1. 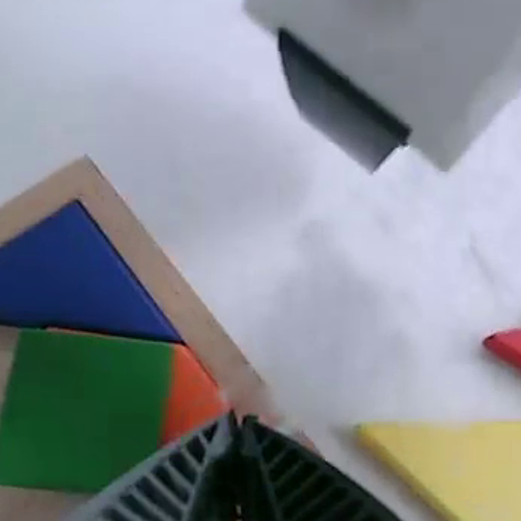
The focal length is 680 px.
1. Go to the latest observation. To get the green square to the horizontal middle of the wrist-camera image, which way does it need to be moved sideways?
right
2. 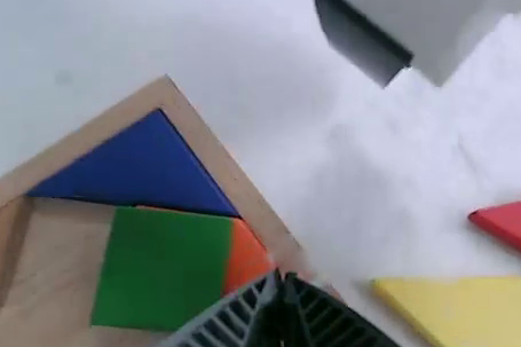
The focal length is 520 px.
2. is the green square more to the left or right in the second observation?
left
